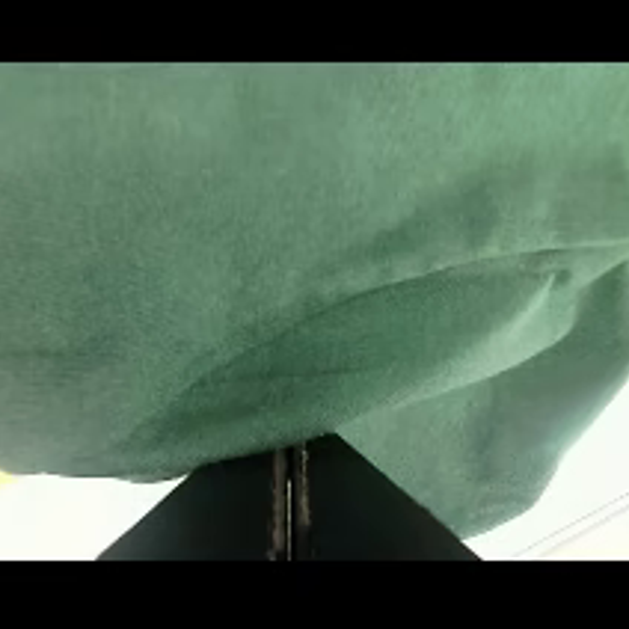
Question: Tell me the distance from the viewpoint to the spot at (591, 532). Use centimetres.
Answer: 40.4

Question: Tell me the distance from the viewpoint to the spot at (627, 443). Use centimetres.
Answer: 34.0

Question: Tell me the distance from the viewpoint to the spot at (627, 407). Use centimetres.
Answer: 31.1

Question: Tell me the distance from the viewpoint to the spot at (603, 505). Use centimetres.
Answer: 38.5

